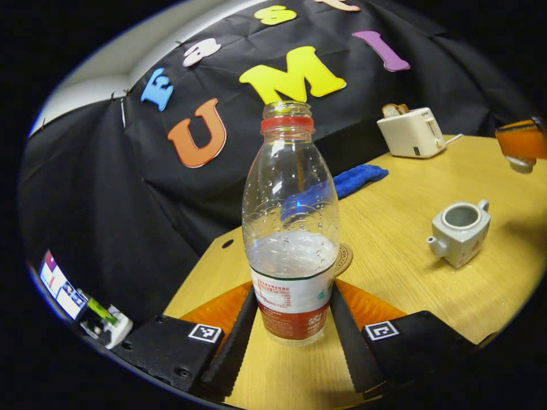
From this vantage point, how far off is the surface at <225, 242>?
63.9 cm

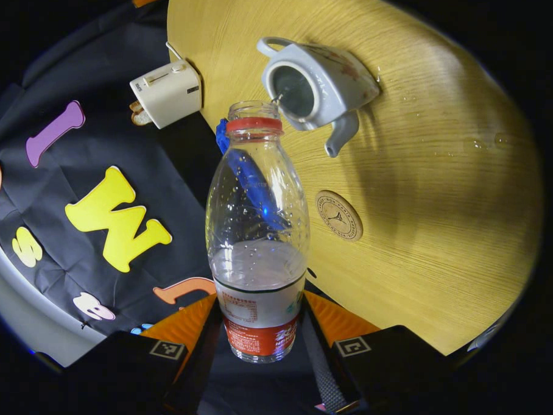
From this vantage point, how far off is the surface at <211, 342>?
8.3 cm

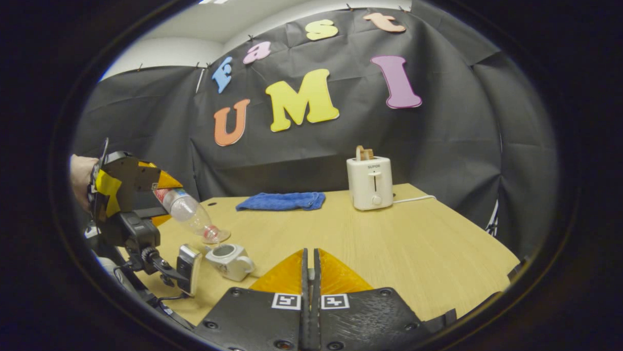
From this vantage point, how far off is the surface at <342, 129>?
64.9 cm

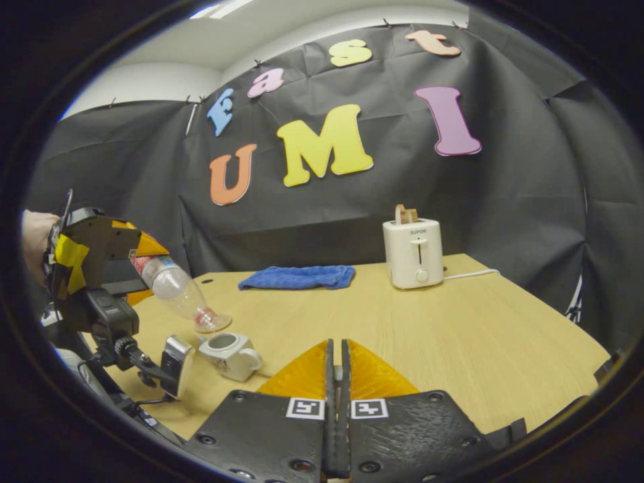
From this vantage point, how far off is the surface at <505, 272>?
49.4 cm

